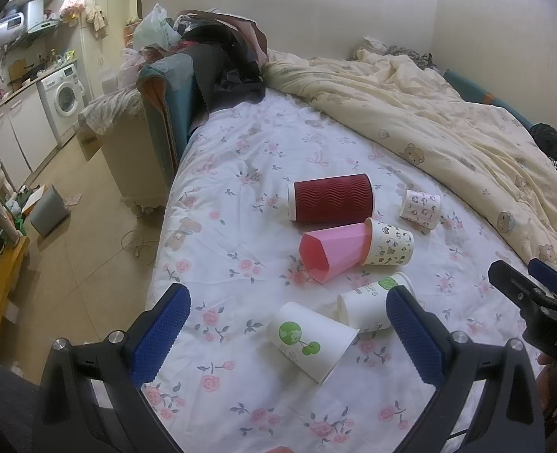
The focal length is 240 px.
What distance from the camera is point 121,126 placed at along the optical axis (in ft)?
1.899

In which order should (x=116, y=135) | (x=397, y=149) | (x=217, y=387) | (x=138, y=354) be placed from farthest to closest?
(x=116, y=135) → (x=397, y=149) → (x=217, y=387) → (x=138, y=354)

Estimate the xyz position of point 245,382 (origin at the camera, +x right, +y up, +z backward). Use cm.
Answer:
(-3.7, -16.7, -21.2)

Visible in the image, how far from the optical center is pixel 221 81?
83.3 cm

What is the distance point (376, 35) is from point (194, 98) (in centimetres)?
140.4

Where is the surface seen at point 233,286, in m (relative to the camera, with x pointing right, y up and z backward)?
(-0.059, -0.077, -0.298)

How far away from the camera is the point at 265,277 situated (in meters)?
0.310

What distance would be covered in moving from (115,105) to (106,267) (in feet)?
2.171

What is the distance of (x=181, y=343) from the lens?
231mm

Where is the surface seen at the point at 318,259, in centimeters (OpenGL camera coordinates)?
(5.0, -4.1, -29.0)

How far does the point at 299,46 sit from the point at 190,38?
72.5cm

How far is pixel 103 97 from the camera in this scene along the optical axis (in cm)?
54.2

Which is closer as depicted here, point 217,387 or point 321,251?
point 217,387

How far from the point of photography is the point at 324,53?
3.919ft

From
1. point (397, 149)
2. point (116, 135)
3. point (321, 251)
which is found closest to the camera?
point (321, 251)

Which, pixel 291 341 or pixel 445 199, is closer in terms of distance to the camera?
pixel 291 341

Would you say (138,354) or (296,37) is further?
(296,37)

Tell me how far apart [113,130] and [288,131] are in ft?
1.804

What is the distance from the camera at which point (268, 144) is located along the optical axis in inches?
20.60

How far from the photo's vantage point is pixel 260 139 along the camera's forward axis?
0.530 meters

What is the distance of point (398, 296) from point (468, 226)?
433 millimetres

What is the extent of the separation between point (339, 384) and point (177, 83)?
58.2 centimetres

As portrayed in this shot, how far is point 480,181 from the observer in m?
0.391
